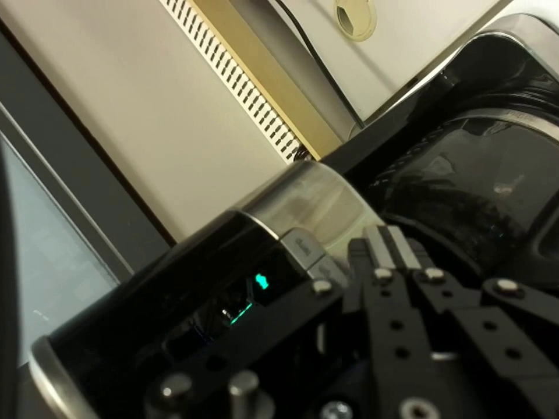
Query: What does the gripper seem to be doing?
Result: Reaching for or pressing an appliance's button
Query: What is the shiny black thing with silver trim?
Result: It looks like a countertop appliance with a glossy black control panel.
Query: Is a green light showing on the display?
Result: Yes, a bluish-green one
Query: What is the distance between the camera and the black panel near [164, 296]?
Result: Approximately 0.154 m.
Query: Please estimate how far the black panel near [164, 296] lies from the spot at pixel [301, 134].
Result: Straight line: 0.455 m.
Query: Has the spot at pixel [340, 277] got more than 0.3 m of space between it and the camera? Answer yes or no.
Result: No
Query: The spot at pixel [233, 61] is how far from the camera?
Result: The spot at pixel [233, 61] sits about 0.601 m away.
